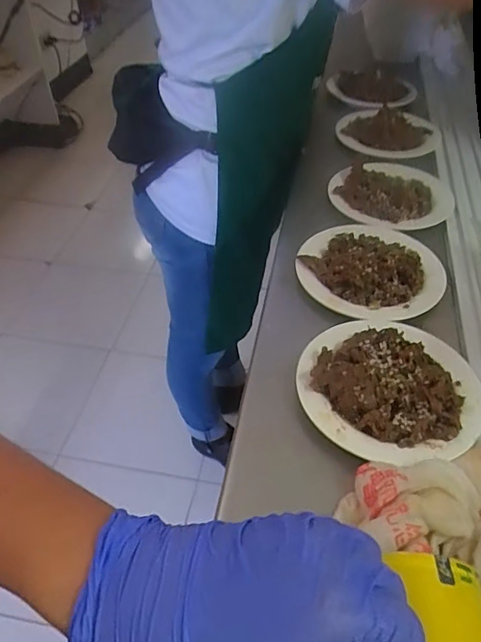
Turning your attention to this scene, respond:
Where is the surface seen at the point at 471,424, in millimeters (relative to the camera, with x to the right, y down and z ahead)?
(178, 80, 395)

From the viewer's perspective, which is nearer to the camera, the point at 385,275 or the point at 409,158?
the point at 385,275

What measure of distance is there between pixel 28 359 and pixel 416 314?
1.50 metres

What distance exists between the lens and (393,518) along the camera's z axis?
316 mm

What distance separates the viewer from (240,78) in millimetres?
710

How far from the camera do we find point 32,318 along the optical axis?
69.44 inches

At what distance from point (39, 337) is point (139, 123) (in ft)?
3.64

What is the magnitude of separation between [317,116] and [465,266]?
397 millimetres

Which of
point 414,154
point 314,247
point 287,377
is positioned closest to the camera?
point 287,377

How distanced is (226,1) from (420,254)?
40.1cm

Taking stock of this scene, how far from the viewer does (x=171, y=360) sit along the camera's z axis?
3.615ft

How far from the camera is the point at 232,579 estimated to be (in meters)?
0.19

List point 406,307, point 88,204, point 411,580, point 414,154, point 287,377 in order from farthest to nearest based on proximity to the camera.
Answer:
point 88,204, point 414,154, point 406,307, point 287,377, point 411,580

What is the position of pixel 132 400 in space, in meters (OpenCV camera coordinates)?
(-0.354, 0.260, 1.682)

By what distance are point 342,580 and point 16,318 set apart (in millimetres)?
1786

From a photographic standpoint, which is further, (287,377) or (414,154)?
(414,154)

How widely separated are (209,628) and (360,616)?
54 mm

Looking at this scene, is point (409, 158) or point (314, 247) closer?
point (314, 247)

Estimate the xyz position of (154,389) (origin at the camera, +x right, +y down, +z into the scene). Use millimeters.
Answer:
(-279, 224, 1669)

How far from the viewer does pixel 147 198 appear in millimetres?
780

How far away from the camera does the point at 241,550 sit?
201 millimetres

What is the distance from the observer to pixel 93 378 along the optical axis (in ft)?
5.58

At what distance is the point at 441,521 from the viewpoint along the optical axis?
316mm
